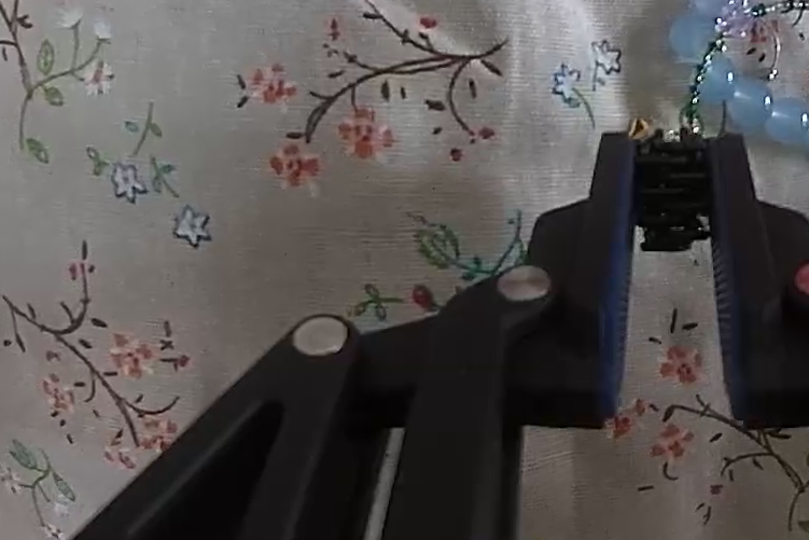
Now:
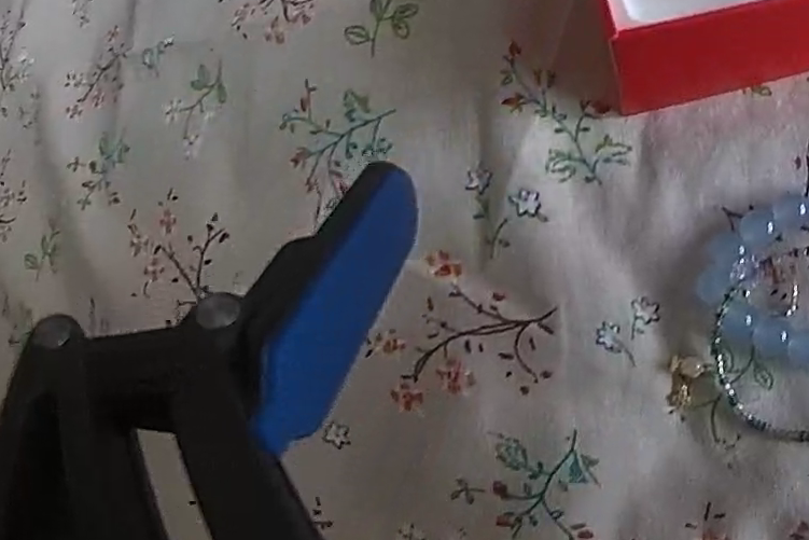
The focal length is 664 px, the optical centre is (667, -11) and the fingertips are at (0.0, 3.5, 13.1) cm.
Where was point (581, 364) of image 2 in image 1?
[531, 120]
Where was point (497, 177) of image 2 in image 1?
out of view
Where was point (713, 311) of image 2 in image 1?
[691, 64]
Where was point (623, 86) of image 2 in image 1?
out of view
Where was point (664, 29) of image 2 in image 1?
out of view
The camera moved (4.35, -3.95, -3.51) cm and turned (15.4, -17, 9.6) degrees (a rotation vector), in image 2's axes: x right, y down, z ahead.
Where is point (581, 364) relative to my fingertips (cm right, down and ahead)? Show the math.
In image 1: (531, 120)
Lens distortion: significant, but it mostly cancels in the depth
Corrected for the turn = (531, 120) rotated by (-15.4, 17, -9.6) degrees = (769, 325)
Shift in x = 769 - 581 = 188 px
Pixels from centre = 769 - 667 = 102 px
Depth = (focal length · move right - pixels from centre · move ahead) / shift = (664 · 4.35 - 102 · (-3.51)) / 188 = (2888.4 - (-358.02)) / 188 = 3246.42 / 188 = 17.3 cm
Right of the camera ≈ -2.6 cm
Down from the camera ≈ 11.1 cm
From the fingertips = (right, down, depth) - fingertips = (-2.6, 11.1, 17.3) - (0.0, 3.5, 13.1) = (-2.6, 7.6, 4.2) cm
Would the fingertips close on that exact spot? no
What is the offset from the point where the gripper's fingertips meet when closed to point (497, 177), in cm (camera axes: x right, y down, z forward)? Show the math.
In image 1: out of view, so can't triangulate
Depth ≈ 19.0 cm
Right of the camera ≈ -5.1 cm
Down from the camera ≈ 5.7 cm
From the fingertips = (right, down, depth) - fingertips = (-5.1, 5.7, 19.0) - (0.0, 3.5, 13.1) = (-5.1, 2.2, 5.9) cm
Would the fingertips close on that exact spot? no
